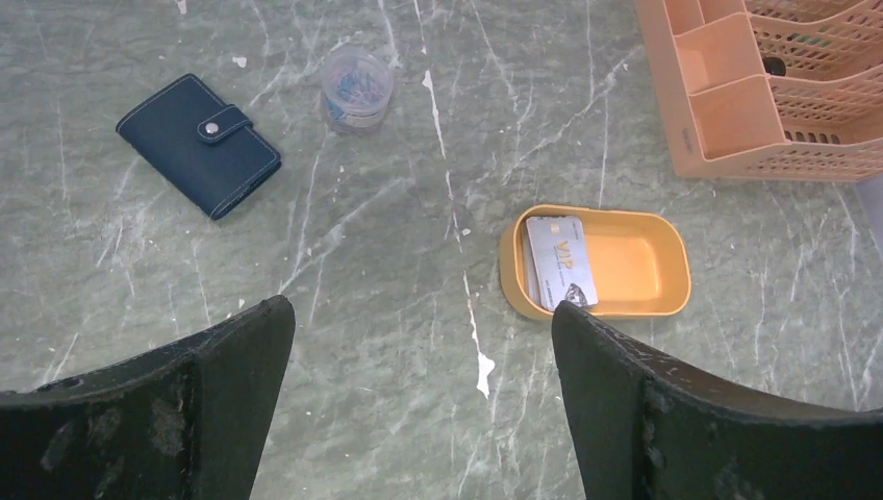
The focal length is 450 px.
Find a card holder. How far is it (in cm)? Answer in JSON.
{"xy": [188, 130], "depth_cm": 35.8}
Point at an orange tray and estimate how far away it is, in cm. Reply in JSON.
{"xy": [635, 249], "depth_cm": 47.8}
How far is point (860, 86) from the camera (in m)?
0.531
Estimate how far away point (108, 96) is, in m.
0.367
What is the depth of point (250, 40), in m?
0.417
